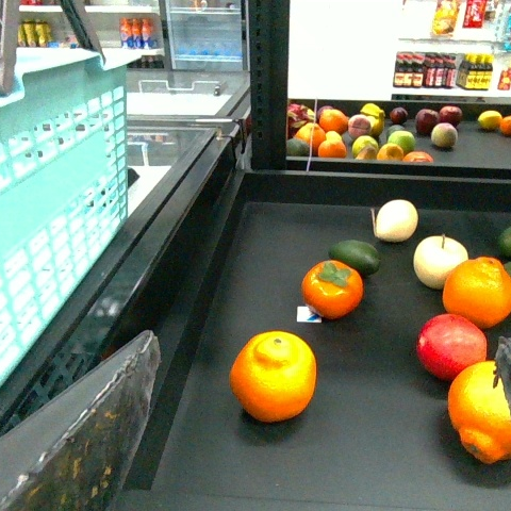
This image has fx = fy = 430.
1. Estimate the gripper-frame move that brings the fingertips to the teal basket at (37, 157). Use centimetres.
left 19.7; down 2.2; forward 23.5
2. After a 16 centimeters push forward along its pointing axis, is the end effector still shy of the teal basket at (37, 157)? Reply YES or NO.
YES
